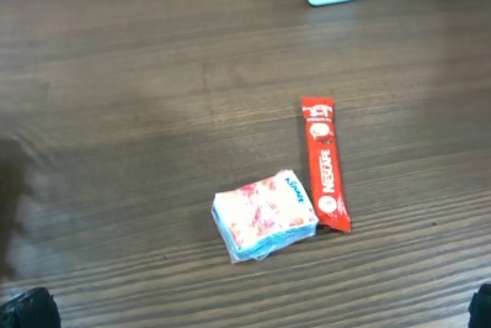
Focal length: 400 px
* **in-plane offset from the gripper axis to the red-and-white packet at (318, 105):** Right 5cm / down 5cm.
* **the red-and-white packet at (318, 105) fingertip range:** 33cm.
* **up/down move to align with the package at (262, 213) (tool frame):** Down 9cm.
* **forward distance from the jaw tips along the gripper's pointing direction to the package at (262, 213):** 19cm.
